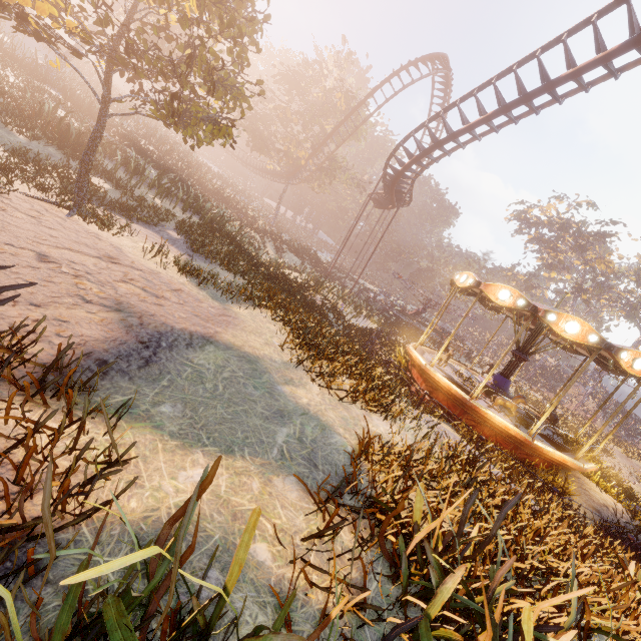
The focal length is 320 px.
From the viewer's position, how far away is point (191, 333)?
17.3 feet

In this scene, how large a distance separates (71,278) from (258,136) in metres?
37.8

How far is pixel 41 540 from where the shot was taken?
6.35 ft

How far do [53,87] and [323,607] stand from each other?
96.8ft

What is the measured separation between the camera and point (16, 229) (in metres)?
5.42

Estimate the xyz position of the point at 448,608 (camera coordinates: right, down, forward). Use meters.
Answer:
(1.04, 2.33, 2.60)

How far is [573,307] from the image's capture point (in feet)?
169

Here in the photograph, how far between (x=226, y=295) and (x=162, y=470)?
4.92m

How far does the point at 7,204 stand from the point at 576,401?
57.5 meters

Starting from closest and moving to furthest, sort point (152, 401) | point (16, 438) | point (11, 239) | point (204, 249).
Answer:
point (16, 438), point (152, 401), point (11, 239), point (204, 249)

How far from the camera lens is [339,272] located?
4059 centimetres

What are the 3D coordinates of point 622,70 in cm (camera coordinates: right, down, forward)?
(1080, -894, 1146)

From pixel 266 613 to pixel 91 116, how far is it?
2717cm

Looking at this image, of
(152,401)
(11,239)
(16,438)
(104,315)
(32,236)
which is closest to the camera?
(16,438)

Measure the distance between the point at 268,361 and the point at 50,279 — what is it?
341 centimetres

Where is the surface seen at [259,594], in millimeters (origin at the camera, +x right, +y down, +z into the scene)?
(-429, 1940, 2270)

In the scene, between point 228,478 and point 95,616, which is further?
point 228,478

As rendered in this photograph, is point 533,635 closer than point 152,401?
Yes

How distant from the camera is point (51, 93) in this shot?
679 inches

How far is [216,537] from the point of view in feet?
8.13

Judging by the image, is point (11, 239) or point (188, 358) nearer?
point (188, 358)

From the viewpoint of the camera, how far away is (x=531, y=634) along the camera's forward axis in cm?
248

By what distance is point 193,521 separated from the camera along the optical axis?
8.21 feet
